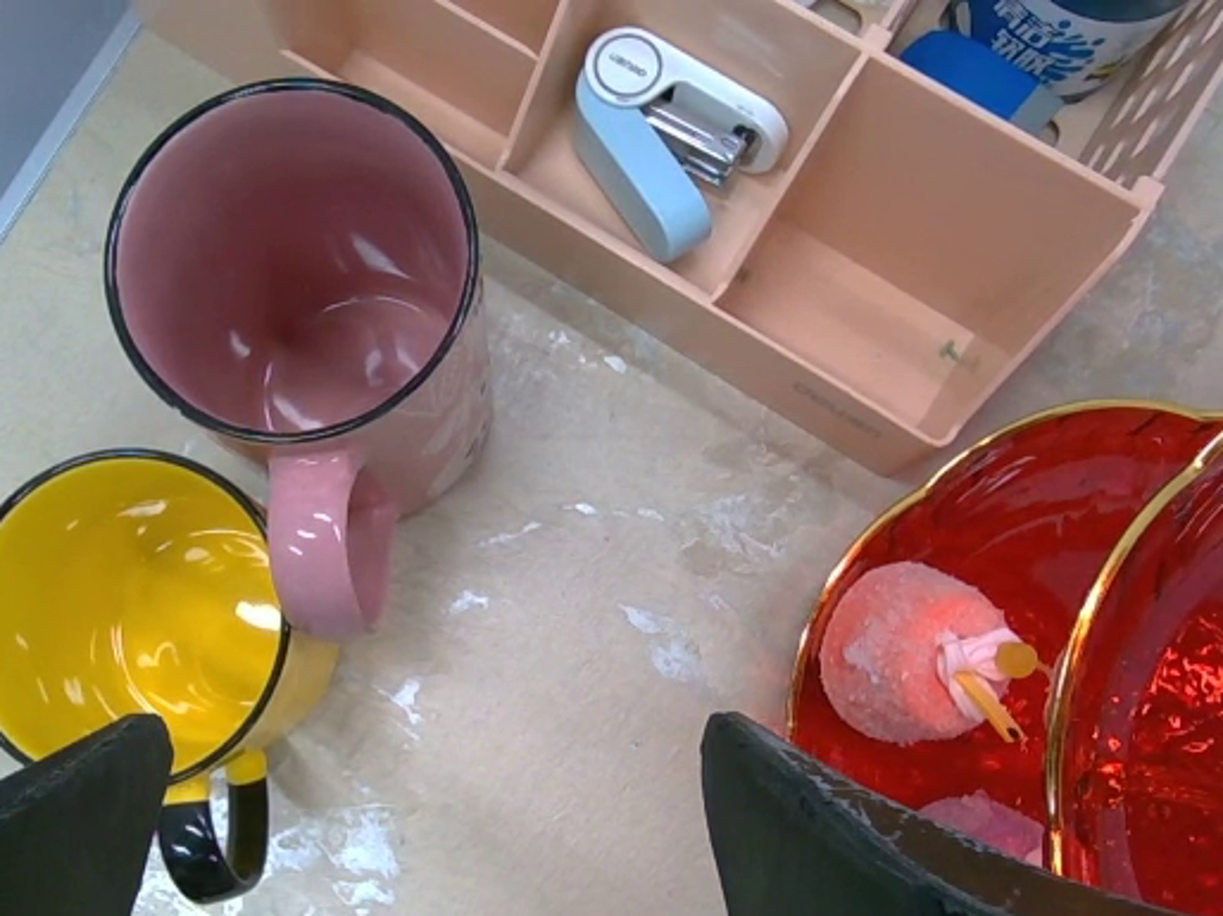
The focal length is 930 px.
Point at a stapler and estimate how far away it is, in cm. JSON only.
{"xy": [669, 124], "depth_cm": 28.4}
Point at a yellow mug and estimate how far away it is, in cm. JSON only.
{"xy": [115, 600], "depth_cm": 30.4}
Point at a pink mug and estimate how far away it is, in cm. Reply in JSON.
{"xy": [293, 260], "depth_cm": 27.7}
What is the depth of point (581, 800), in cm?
31.0
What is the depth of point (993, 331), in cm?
30.8
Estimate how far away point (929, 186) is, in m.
0.272
